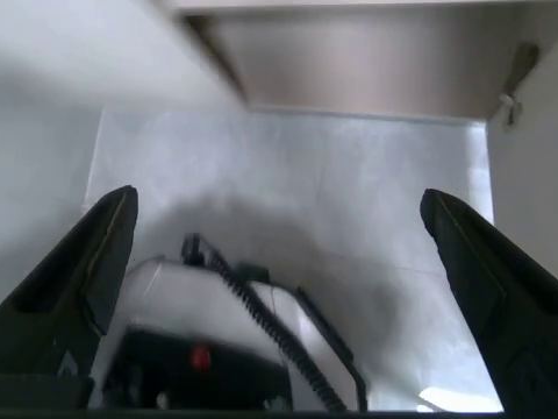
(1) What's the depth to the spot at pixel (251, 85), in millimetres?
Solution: 661 millimetres.
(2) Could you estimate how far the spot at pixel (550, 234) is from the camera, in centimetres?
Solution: 39.1 centimetres.
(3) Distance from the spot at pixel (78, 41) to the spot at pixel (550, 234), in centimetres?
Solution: 59.5 centimetres.
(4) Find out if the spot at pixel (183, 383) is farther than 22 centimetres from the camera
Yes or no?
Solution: Yes.
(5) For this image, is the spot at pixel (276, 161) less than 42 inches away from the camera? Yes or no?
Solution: Yes.
